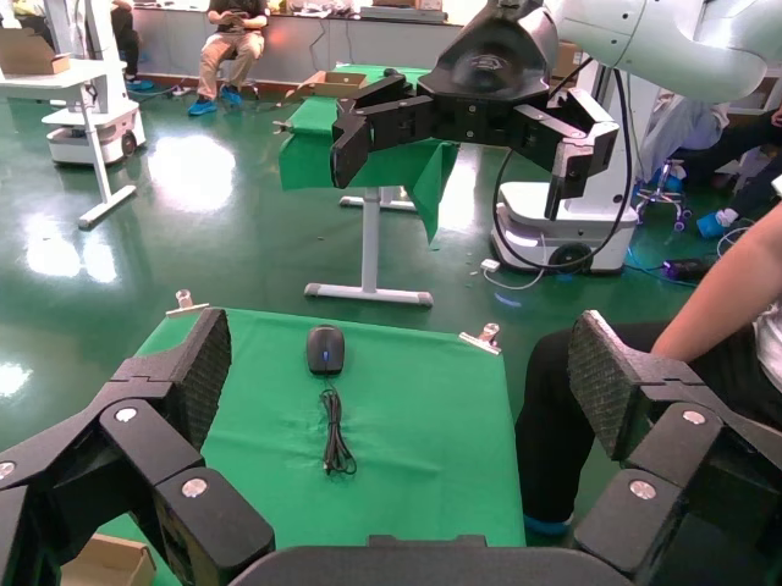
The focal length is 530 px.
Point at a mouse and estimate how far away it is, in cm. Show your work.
Position in the image: (325, 347)
Opposite edges: (325, 325), (325, 374)
Span in pixels = 374 - 325 = 49 px
Actual span ≈ 8.2 cm
Distance = focal length * actual span / span in pixels = 530 * 8.2 / 49 = 88.7 cm
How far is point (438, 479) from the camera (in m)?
0.680
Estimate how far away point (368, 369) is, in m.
0.849
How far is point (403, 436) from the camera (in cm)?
73.6
